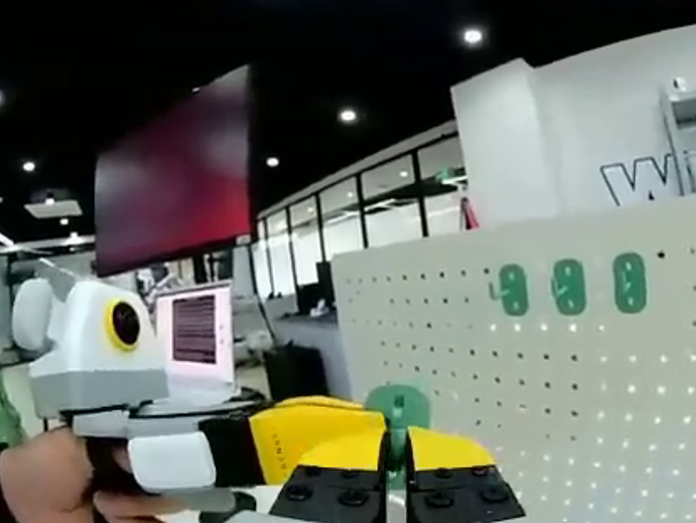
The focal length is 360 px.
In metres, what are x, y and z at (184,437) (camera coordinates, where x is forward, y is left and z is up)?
(0.105, 0.059, -0.060)

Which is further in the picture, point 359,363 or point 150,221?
point 150,221

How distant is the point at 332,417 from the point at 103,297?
0.420 ft

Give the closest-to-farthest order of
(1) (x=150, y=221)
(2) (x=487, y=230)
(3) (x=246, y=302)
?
(2) (x=487, y=230)
(1) (x=150, y=221)
(3) (x=246, y=302)

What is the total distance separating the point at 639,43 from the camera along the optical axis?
62.33 inches

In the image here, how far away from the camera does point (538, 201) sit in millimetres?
2254

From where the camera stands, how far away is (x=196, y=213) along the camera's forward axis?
653 millimetres

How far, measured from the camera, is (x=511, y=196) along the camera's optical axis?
2421 mm

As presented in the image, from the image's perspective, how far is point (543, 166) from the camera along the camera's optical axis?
2.188m

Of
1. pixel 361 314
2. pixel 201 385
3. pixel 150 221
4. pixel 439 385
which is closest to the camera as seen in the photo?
pixel 439 385

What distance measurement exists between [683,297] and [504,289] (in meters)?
0.154

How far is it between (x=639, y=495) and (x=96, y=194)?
1.223 meters

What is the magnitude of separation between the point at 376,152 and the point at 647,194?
3381 millimetres

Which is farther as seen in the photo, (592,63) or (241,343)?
(241,343)

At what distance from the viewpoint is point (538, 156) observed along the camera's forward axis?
2211 millimetres

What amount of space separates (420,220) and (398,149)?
0.953 m

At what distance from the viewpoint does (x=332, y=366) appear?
97.10 inches

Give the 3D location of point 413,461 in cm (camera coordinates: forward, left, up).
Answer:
(8.2, -1.6, -5.3)

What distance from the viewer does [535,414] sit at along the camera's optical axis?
0.875 ft

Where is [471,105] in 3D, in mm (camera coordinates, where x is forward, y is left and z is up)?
(2617, -980, 1298)

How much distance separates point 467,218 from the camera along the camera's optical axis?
8.495 ft

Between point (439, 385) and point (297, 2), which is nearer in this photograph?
point (439, 385)

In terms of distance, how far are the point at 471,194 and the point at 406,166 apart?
5.344 feet
